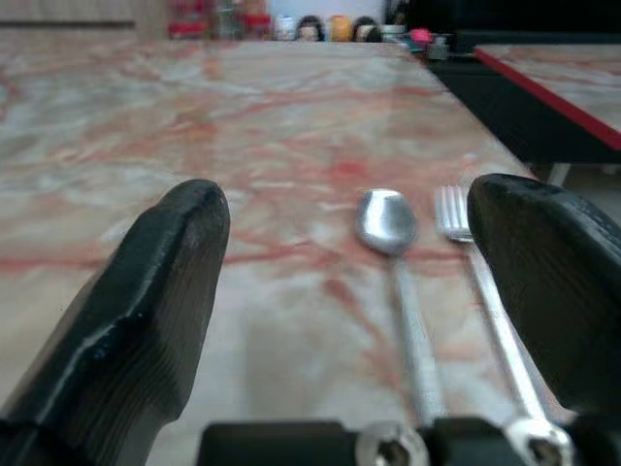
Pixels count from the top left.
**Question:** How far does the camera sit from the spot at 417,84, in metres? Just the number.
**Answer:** 0.575

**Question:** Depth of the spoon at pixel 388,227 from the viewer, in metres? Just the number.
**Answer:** 0.255

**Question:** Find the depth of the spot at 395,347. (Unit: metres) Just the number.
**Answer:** 0.194

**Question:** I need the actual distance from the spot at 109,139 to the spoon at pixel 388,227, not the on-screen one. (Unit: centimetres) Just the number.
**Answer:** 30.7

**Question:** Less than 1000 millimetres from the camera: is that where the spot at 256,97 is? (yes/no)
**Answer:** yes

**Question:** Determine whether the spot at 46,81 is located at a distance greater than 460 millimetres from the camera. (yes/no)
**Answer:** yes

